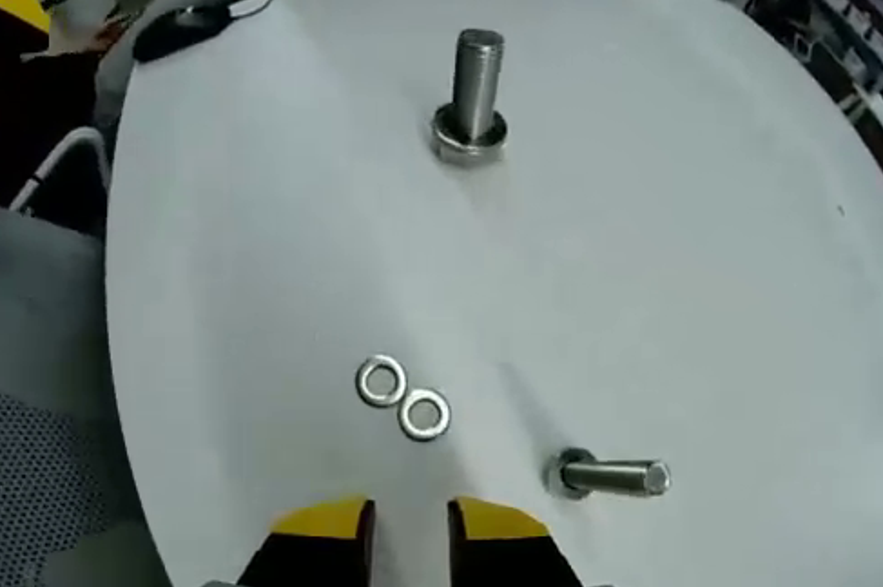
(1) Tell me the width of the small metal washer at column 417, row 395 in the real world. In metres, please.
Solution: It measures about 0.019 metres.
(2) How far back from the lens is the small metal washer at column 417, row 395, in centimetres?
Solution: It's about 14.0 centimetres away.
